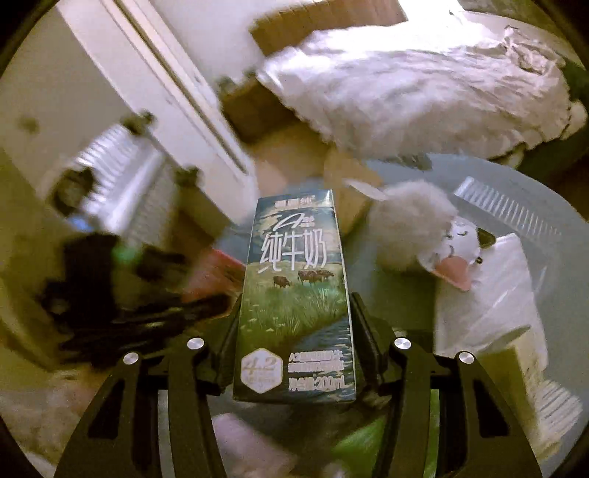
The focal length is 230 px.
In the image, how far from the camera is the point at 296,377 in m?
0.081

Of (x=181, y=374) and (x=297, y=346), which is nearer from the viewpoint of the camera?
(x=181, y=374)

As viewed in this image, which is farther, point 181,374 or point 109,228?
point 109,228

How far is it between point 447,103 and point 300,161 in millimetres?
1110

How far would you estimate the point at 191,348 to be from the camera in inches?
3.00

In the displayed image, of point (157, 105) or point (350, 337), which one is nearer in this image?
point (350, 337)

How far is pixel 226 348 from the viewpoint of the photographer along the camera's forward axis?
83 millimetres

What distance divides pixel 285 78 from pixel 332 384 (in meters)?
1.692

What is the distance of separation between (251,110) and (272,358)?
1.952 meters

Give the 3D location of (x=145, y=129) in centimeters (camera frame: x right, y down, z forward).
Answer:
(-40.4, -30.9, 45.1)

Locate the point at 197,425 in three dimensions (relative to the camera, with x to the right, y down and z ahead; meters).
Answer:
(-0.027, 0.049, 0.043)

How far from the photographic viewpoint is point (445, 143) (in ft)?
1.066

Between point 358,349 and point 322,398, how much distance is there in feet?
0.091

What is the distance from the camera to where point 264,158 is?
63.32 inches

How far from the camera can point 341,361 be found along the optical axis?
0.083 metres

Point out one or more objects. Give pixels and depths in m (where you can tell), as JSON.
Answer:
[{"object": "clear ridged lid", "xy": [508, 210]}, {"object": "white door", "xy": [177, 92], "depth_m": 0.903}, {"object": "green packet", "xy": [368, 441]}, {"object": "blue-green milk carton", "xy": [293, 294], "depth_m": 0.107}, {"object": "white plastic bag", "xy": [490, 294], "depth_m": 0.106}, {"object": "white plush duck", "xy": [423, 239], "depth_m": 0.130}]

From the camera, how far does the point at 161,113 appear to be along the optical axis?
0.691 metres

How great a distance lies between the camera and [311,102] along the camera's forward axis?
932 mm
